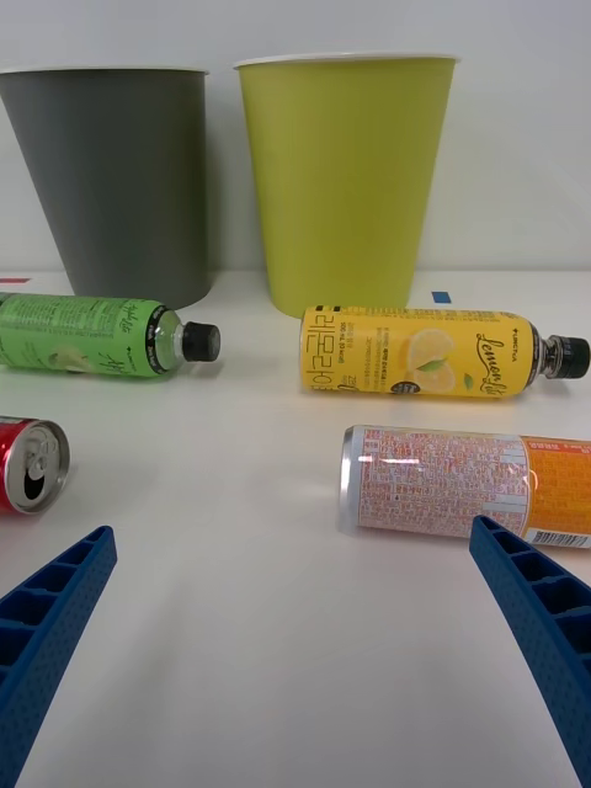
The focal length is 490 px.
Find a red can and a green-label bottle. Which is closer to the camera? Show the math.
Red can: at (26, 466), depth ≈ 26.2 cm
Green-label bottle: at (91, 336), depth ≈ 37.6 cm
Comparison: 26.2 < 37.6
Answer: red can
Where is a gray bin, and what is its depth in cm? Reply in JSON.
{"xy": [122, 172], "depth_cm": 44.4}
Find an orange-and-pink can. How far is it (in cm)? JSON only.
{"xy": [456, 480], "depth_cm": 22.7}
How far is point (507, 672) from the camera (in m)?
0.193
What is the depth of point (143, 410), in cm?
36.7
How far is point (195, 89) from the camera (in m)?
0.456
